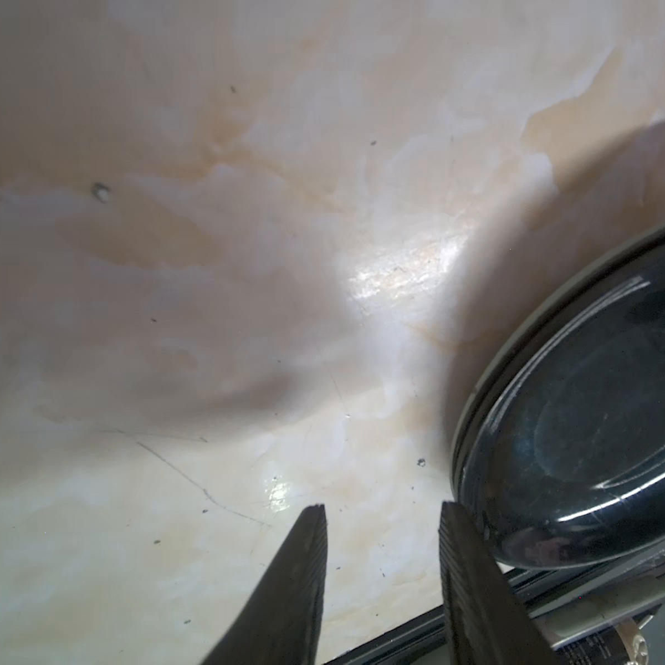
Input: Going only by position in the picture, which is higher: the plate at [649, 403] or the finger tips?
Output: the plate at [649, 403]
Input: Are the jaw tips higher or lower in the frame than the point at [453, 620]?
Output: higher
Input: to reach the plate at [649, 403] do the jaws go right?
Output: yes
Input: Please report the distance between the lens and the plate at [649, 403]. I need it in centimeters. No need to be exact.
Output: 15 centimeters
